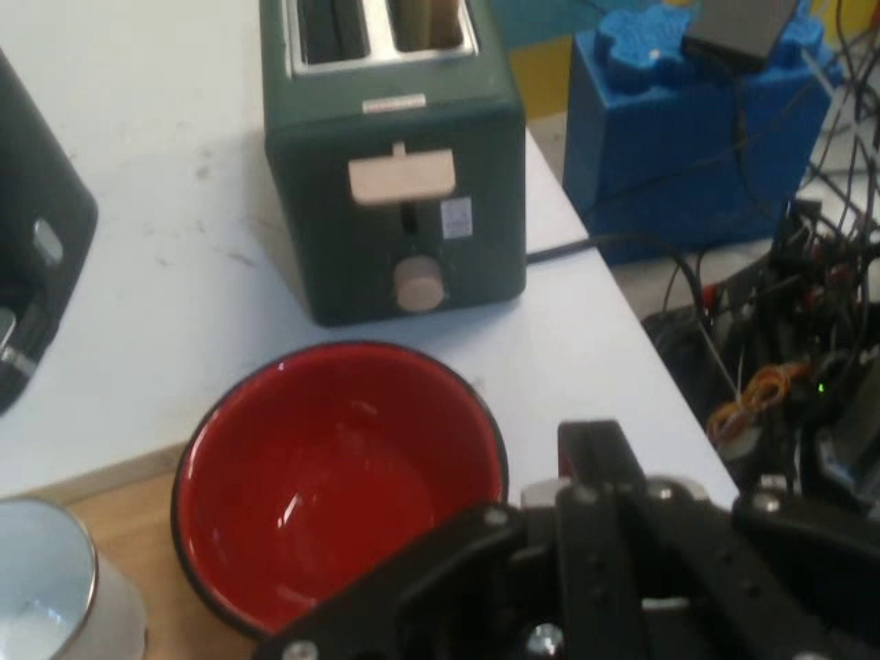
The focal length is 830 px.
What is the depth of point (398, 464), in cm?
44.4
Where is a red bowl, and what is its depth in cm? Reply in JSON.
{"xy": [338, 475], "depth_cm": 44.3}
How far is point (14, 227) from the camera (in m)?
0.483
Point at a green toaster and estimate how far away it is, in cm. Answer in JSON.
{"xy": [399, 179], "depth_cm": 38.7}
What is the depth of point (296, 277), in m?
0.546
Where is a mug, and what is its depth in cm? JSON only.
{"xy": [47, 591], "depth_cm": 40.8}
